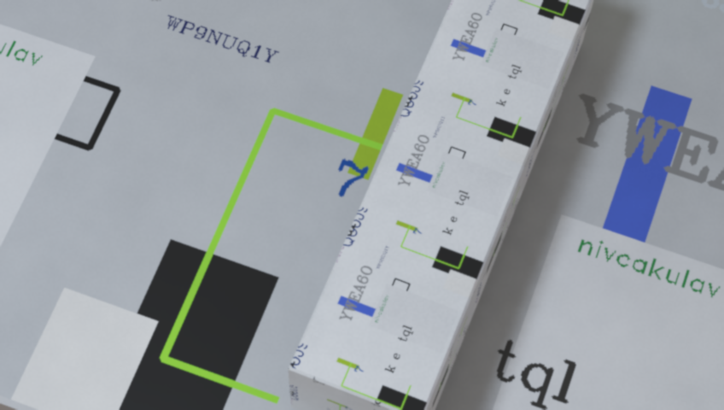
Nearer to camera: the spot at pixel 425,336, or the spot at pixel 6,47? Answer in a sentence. Measured from the camera, the closer of the spot at pixel 425,336 and the spot at pixel 6,47 is the spot at pixel 425,336.
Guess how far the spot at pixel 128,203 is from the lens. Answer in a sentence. The depth of the spot at pixel 128,203 is 0.599 m.
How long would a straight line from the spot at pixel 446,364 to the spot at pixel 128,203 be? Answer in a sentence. Between the spot at pixel 446,364 and the spot at pixel 128,203, the distance is 0.133 m.
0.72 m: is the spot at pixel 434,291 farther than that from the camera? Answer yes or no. No
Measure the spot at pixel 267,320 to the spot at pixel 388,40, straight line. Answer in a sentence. The spot at pixel 388,40 lies at a distance from the spot at pixel 267,320 of about 0.118 m.
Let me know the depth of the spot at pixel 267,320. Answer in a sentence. The spot at pixel 267,320 has a depth from the camera of 0.582 m.
